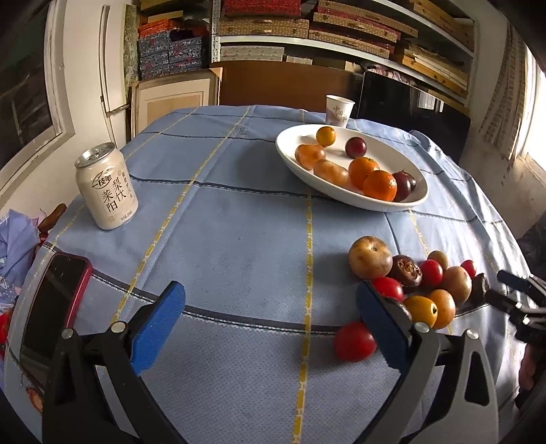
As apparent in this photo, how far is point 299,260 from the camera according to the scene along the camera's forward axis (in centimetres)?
19.3

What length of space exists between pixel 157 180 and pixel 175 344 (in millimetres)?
230

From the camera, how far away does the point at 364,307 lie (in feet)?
0.32

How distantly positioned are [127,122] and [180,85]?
502 mm

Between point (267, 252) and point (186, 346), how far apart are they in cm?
11.2

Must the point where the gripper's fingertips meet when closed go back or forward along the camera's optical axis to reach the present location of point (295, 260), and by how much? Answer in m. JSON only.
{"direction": "forward", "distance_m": 0.063}

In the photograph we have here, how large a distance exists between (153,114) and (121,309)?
140.3 centimetres

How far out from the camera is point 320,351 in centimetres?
13.3

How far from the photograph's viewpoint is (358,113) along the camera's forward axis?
1.06 m

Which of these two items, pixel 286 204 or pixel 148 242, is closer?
pixel 148 242

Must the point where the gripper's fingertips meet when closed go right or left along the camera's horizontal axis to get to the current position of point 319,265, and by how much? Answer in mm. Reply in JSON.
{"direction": "right", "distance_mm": 47}

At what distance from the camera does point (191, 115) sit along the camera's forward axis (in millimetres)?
496

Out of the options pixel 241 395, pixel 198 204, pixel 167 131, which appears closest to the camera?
pixel 241 395

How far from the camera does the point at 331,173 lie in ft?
0.78

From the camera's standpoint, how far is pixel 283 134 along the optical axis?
12.70 inches

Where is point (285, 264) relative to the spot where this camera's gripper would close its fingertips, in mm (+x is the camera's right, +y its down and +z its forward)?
(14, 1, 60)

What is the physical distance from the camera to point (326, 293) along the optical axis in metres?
0.17

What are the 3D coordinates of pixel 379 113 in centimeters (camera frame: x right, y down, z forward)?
(67.4, -68.9, 103.0)

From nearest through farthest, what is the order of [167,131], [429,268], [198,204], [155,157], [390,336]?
[390,336], [429,268], [198,204], [155,157], [167,131]

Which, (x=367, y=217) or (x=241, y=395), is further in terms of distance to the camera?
(x=367, y=217)

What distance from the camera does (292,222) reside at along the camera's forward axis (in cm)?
22.9

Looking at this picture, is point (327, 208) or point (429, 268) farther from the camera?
point (327, 208)

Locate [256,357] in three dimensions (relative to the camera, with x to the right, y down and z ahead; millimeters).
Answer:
(-10, 94, 128)

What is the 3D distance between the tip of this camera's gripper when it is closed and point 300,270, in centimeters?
6.2

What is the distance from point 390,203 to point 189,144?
1.141 ft

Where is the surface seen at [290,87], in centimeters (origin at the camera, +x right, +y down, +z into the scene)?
(12.4, -83.1, 107.3)

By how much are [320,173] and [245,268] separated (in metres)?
0.14
